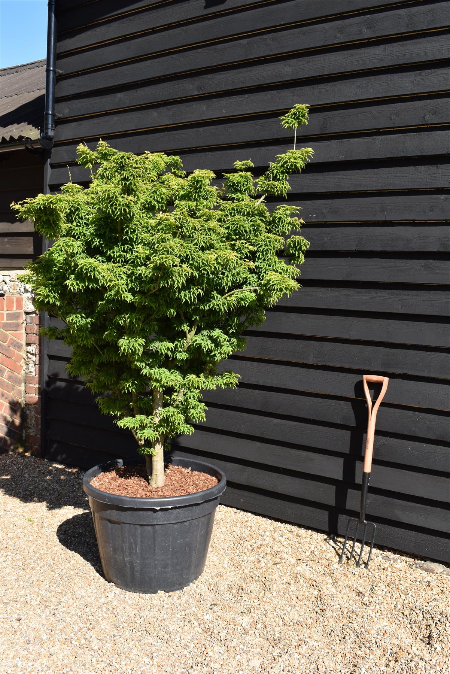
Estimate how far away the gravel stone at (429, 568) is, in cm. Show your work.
Edge pixels: (414, 564), (444, 571)
Physical span ≈ 19.2 cm
Span in pixels = √((444 - 414)² + (571 - 564)²) = 31 px
Focal length ≈ 540 px
Depth = focal length × physical span / span in pixels = 540 × 19.2 / 31 = 334.5 cm
